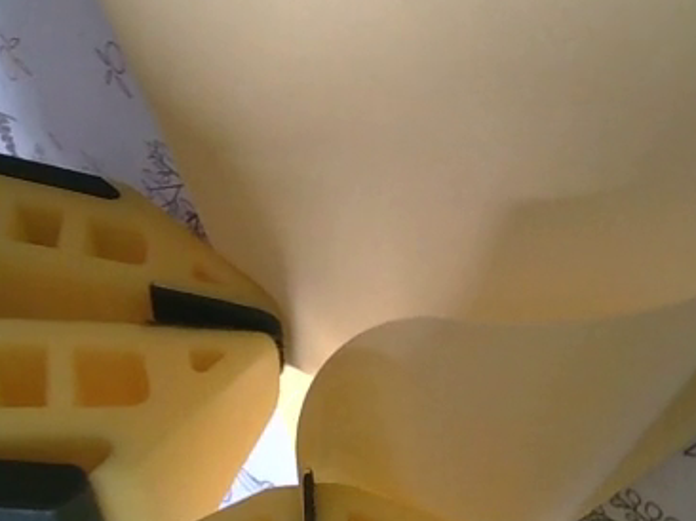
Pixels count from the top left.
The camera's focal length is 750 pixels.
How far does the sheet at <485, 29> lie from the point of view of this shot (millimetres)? around 69 millimetres
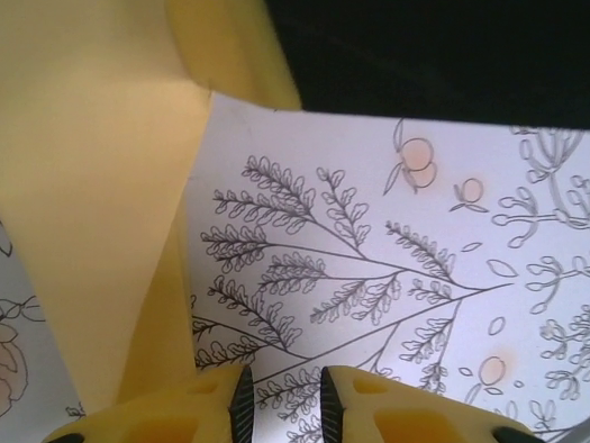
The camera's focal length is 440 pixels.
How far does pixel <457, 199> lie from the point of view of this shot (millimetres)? around 123 millimetres
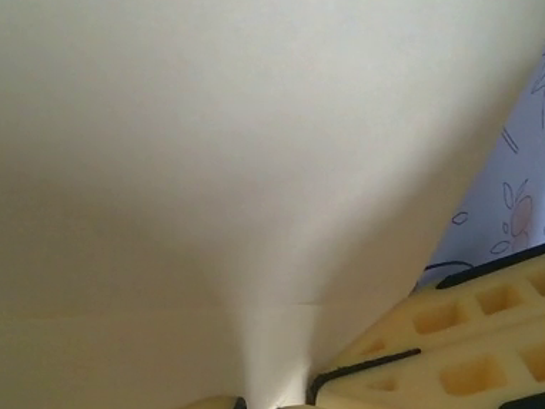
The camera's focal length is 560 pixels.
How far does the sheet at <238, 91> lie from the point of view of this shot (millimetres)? around 78 millimetres
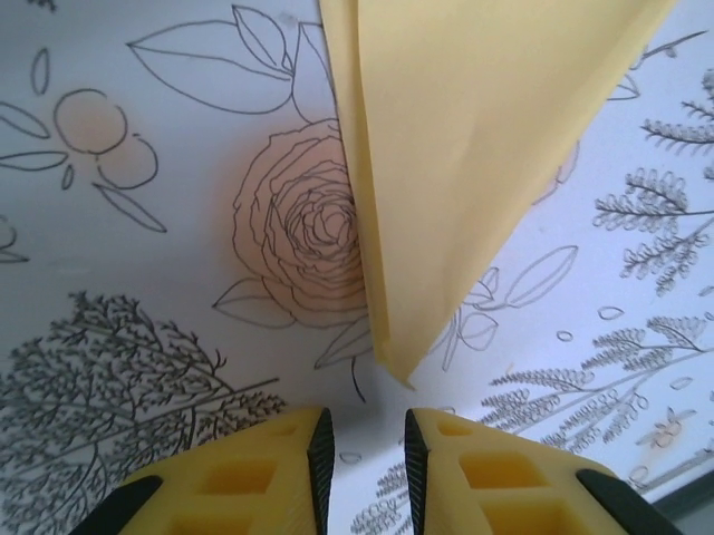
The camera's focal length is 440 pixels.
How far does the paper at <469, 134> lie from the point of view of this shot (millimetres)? around 84 millimetres
